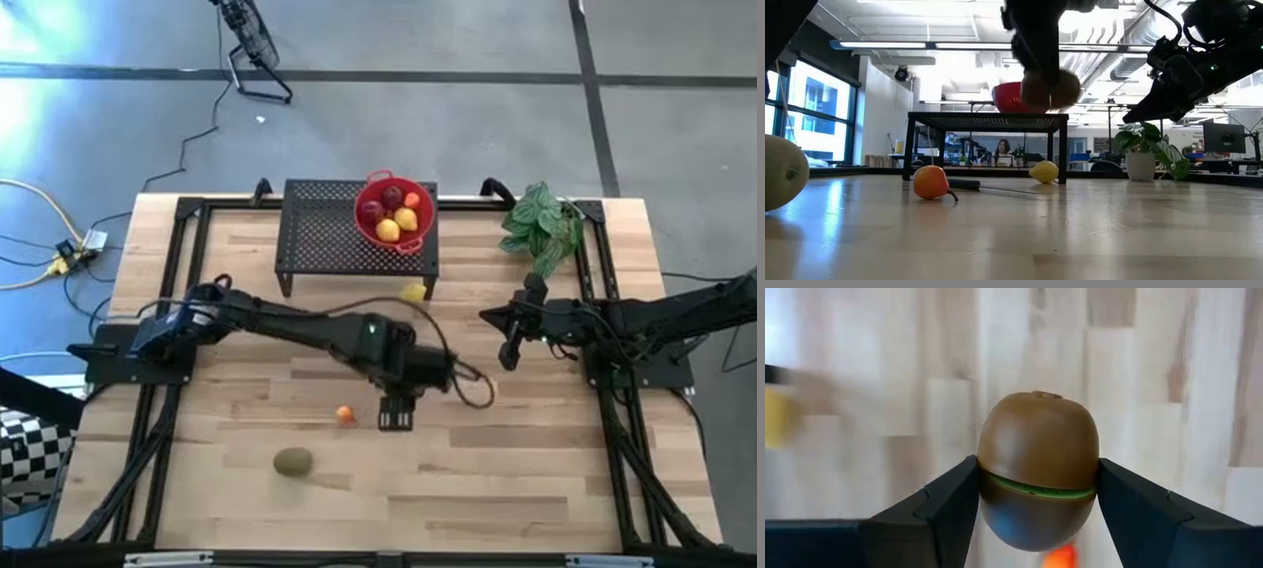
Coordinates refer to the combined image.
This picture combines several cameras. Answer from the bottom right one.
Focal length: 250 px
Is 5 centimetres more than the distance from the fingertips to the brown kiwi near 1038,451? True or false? true
